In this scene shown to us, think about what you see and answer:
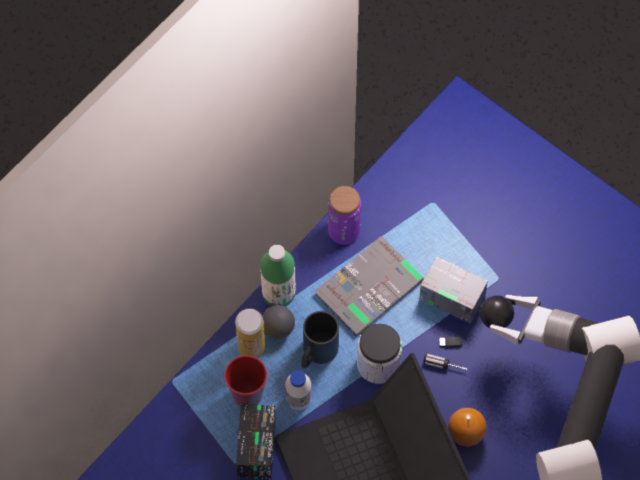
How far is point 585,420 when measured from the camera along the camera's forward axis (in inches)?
147.73

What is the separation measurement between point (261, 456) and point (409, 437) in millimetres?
283

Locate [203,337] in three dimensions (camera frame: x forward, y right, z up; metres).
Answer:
(5.048, -0.281, -0.236)

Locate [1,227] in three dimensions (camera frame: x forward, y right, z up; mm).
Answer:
(3718, -567, 22)

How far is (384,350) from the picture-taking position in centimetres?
399.6

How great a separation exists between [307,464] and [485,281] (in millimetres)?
503

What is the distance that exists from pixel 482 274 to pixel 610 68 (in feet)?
4.586

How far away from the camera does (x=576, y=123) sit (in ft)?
17.546

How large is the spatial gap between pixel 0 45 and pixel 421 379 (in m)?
2.005

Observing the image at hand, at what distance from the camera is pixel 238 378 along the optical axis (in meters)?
4.064

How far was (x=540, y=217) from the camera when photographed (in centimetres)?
424.5

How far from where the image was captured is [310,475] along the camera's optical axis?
3.999 meters

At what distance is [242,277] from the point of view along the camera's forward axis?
5.004 meters

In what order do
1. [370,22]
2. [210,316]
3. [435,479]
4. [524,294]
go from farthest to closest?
[370,22], [210,316], [524,294], [435,479]

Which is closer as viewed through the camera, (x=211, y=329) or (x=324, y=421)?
(x=324, y=421)

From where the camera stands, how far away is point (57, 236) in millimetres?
3946

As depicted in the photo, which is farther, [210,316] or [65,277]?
[210,316]
